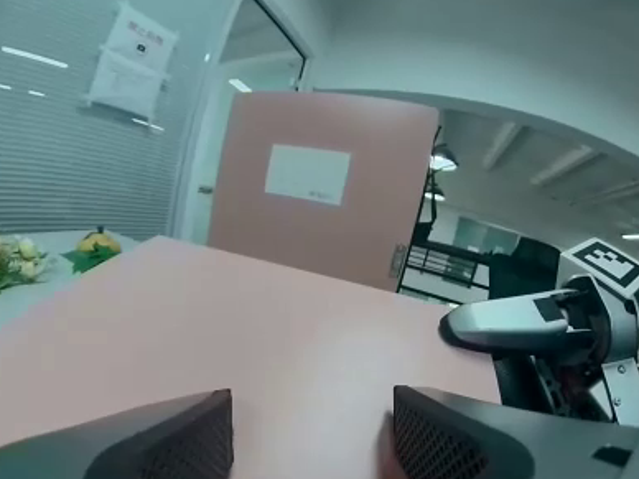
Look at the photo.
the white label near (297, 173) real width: 0.054 m
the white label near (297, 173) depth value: 0.259 m
